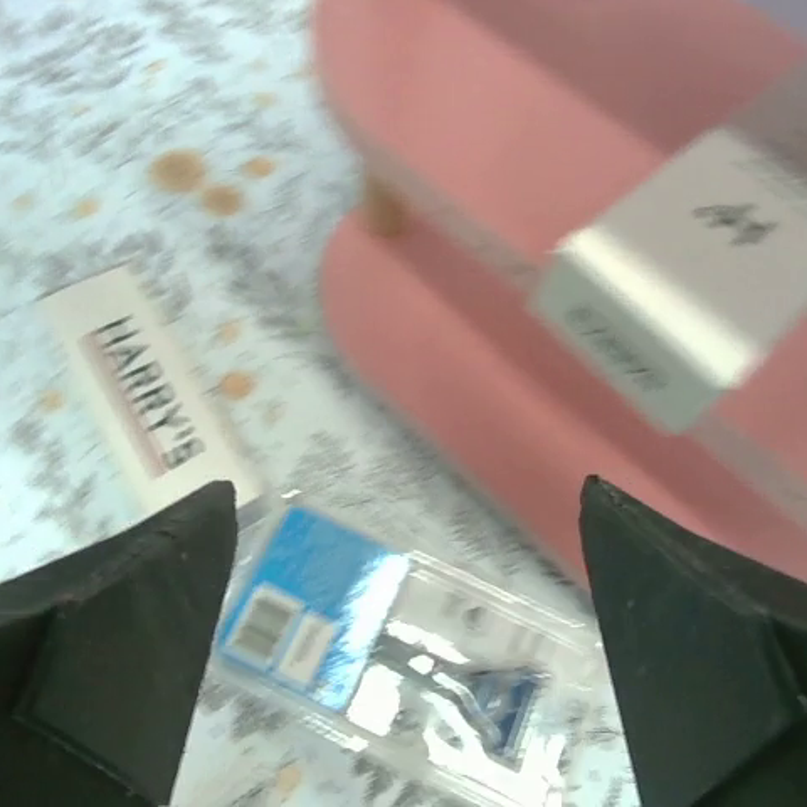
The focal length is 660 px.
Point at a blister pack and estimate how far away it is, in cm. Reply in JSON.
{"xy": [437, 673], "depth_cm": 33.4}
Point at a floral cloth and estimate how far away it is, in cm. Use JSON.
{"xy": [64, 138], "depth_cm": 46.2}
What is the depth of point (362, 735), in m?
0.32
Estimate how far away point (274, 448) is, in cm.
38.0
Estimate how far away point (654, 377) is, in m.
0.17
